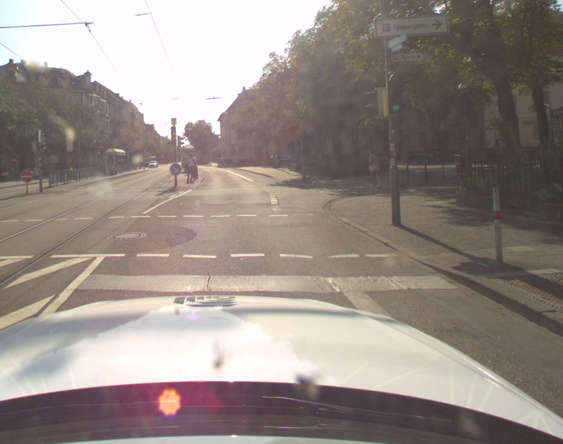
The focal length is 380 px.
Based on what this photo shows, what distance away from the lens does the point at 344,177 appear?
24.6m

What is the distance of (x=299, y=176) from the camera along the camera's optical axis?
2742 centimetres

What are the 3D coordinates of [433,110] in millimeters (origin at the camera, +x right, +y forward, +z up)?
(15725, 43308, 11945)

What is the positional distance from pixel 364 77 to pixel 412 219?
29.1ft

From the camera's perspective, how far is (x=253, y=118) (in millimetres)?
64888

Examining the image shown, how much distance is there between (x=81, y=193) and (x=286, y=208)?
11810mm

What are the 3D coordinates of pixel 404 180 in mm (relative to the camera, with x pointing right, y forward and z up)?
(5733, 19988, 2102)

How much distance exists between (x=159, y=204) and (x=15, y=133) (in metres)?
32.8

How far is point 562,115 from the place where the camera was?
12257mm

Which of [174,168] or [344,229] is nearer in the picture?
[344,229]

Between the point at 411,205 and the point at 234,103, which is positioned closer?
the point at 411,205

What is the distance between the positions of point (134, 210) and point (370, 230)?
656cm

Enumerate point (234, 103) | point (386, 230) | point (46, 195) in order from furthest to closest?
point (234, 103)
point (46, 195)
point (386, 230)

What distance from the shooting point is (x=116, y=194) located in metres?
16.4

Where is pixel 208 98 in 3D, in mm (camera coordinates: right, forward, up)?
(-8154, 40173, 13534)

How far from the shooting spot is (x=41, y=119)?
38326mm

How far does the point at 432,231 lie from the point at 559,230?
173cm

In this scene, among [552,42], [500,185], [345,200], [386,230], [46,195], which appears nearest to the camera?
[386,230]

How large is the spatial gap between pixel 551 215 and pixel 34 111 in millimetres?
40895

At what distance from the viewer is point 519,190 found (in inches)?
377

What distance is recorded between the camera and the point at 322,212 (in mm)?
10622

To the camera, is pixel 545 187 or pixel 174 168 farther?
pixel 174 168

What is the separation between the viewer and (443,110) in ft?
134
